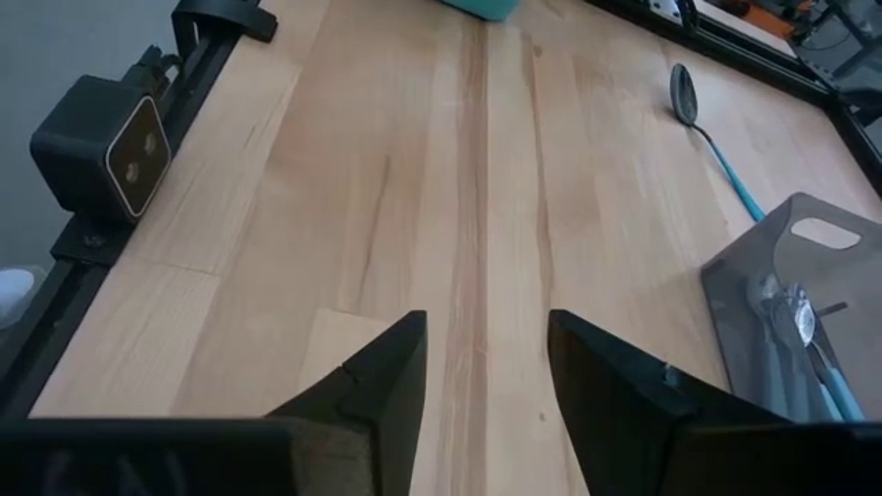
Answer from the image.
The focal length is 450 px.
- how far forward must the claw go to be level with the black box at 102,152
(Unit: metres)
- 0.077 metres
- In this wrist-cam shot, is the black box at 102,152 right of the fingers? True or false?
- false
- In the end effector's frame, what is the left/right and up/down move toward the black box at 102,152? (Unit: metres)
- 0.142 metres left, then 0.031 metres up
